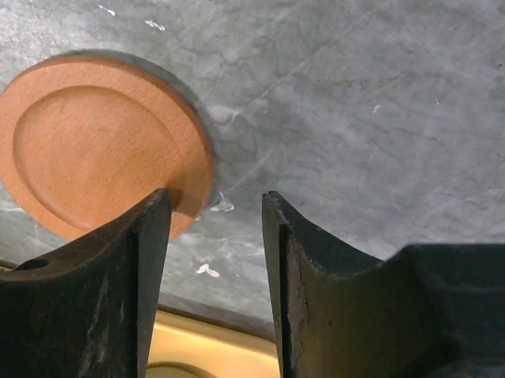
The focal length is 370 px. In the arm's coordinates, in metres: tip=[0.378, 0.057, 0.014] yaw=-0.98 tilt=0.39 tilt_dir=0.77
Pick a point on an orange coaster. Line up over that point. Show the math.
Orange coaster: at (90, 133)
Going straight down, the gripper lands at: (223, 183)
Offset right in the image ~ -0.052 m
Offset up in the image ~ 0.024 m
Image right, in the arm's axes = (cos(yaw), sin(yaw)) = (cos(-0.98), sin(-0.98)) = (0.557, -0.830)
Image up, in the arm's axes = (-sin(yaw), cos(yaw)) = (0.830, 0.557)
Move = offset right * image right + offset up * image up = -0.052 * (0.557, -0.830) + 0.024 * (0.830, 0.557) = (-0.009, 0.057) m
New position = tip + move = (0.378, 0.057) + (-0.009, 0.057) = (0.369, 0.114) m
Length of the move = sqrt((-0.009)**2 + 0.057**2) = 0.058 m
Already lined up (within 0.02 m)? 0.058 >= 0.02, so no
